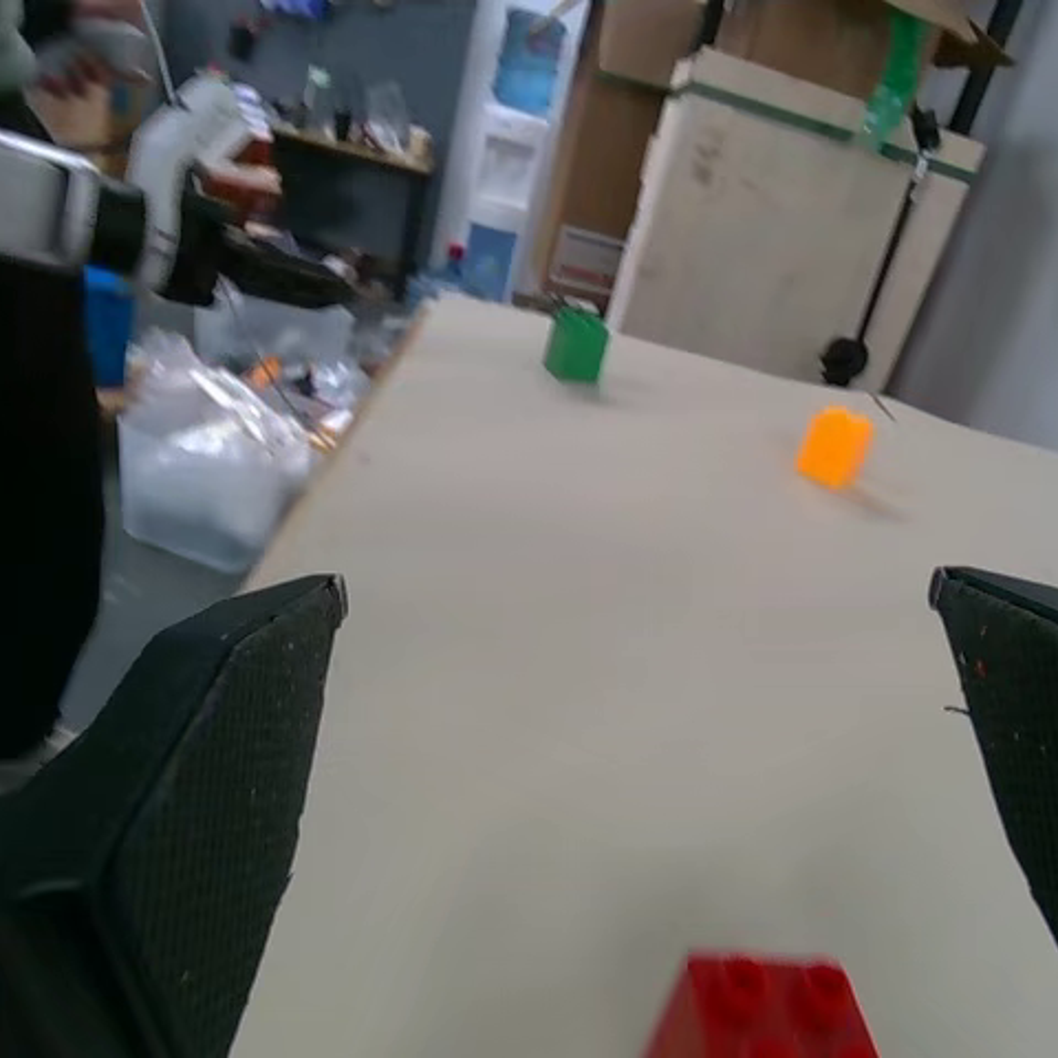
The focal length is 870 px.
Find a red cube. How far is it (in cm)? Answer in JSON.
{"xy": [761, 1006], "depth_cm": 14.3}
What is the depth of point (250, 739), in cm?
7.6
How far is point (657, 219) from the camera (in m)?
1.290
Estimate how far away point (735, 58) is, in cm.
120.5
